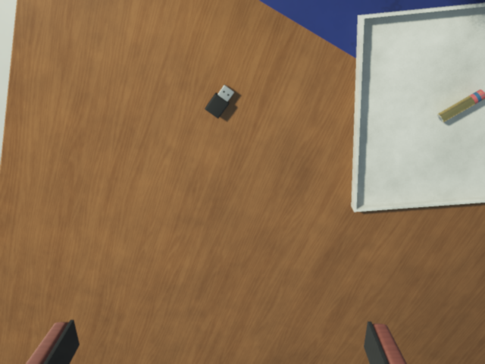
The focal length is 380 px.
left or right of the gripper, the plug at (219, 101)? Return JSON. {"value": "left"}
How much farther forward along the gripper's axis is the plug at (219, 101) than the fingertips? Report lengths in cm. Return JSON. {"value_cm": 28.1}
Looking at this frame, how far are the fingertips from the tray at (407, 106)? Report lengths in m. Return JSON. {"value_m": 0.334}
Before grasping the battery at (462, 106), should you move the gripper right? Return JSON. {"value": true}
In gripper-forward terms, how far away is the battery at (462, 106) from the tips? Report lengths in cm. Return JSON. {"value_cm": 27.8}
